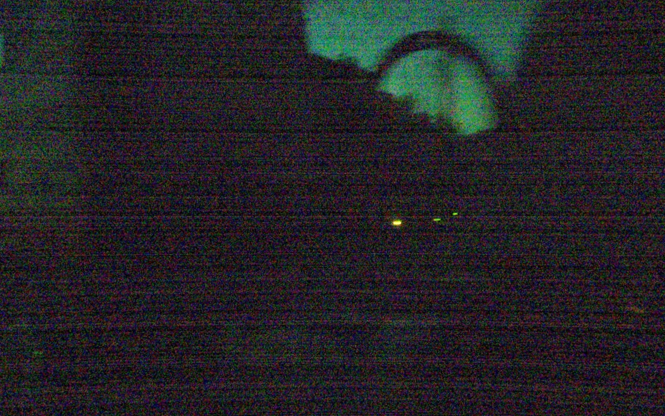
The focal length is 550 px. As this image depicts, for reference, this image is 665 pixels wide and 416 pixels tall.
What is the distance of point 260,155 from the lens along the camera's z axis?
3.82 meters

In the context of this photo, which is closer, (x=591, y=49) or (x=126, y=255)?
(x=591, y=49)

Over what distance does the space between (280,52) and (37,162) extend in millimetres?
1763

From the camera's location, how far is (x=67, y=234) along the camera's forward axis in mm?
3344

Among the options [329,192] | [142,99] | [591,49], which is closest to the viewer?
[591,49]

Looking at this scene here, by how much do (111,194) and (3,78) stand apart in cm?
134

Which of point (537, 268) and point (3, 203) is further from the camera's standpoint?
point (3, 203)

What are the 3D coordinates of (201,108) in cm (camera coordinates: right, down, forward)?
(-75, -54, 312)

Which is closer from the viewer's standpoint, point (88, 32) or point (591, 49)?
point (591, 49)

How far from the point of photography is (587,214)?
2542 millimetres

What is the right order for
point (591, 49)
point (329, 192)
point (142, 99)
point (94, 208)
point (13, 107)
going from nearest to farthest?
point (591, 49) < point (142, 99) < point (94, 208) < point (13, 107) < point (329, 192)

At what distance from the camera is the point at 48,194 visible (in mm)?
3480

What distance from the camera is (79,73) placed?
331 centimetres

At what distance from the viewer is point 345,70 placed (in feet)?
15.6

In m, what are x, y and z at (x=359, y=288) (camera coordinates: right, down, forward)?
(0.18, 0.51, 3.60)

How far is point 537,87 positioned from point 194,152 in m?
1.89

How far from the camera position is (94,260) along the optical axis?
3169mm

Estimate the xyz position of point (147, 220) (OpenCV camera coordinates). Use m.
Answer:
(-1.02, 0.06, 3.01)

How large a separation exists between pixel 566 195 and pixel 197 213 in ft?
6.55

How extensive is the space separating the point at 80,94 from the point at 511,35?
8.16ft

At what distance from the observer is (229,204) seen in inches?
136

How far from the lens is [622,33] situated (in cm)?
254

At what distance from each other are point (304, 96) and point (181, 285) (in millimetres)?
1671
